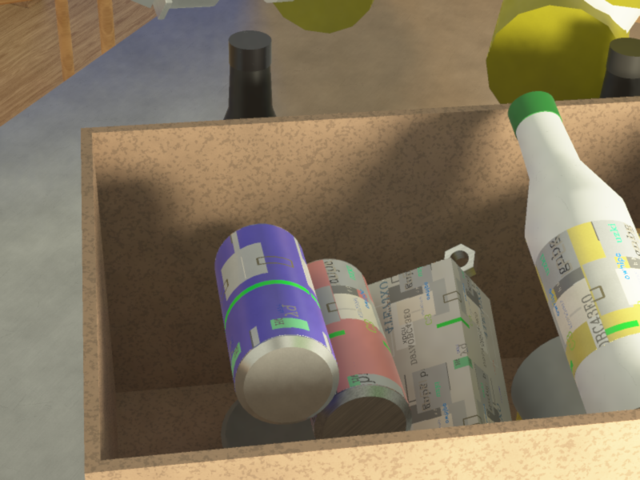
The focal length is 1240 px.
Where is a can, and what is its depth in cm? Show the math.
Pixel: (274, 326)
Edge pixels: (226, 331), (322, 315)
Size in pixels = sqrt((322 - 226)^2 + (331 - 315)^2) = 97 px
Physical size: about 5.1 cm
Distance = focal length * physical size / size in pixels = 1240 * 5.1 / 97 = 65.2 cm
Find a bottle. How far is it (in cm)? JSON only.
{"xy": [582, 258], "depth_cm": 67.2}
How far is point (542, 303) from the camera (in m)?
0.917
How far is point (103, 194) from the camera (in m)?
0.802
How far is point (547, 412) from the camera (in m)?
0.758
